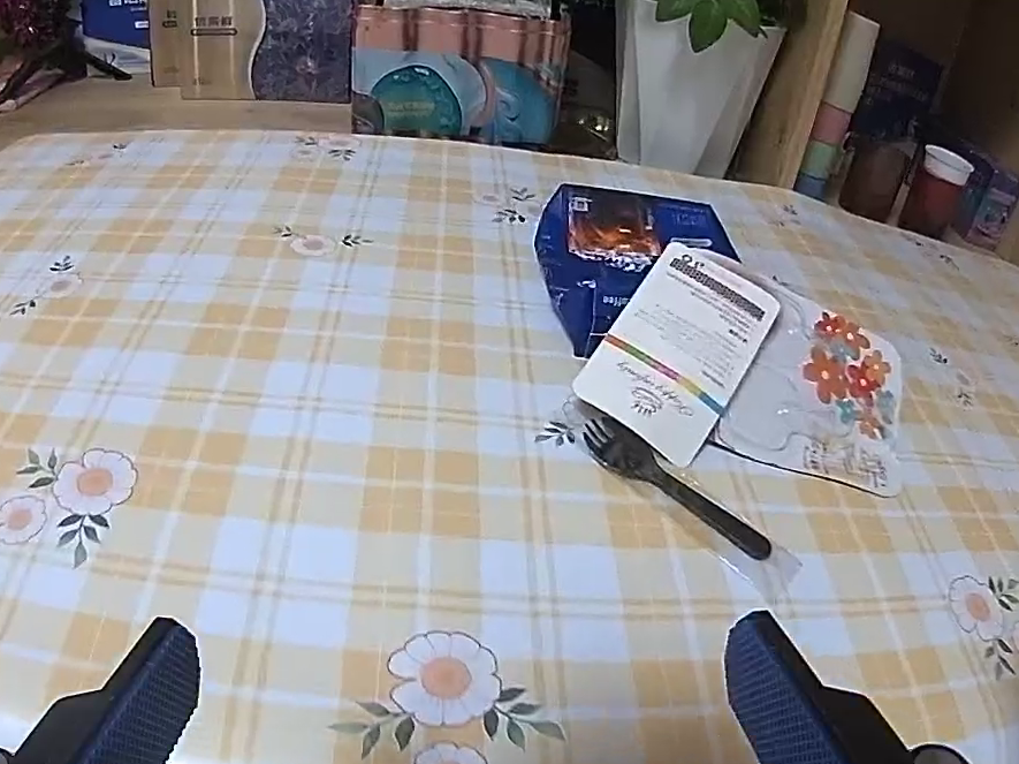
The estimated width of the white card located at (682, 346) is 0.070 m.
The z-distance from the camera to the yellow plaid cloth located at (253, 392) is 0.335 m.
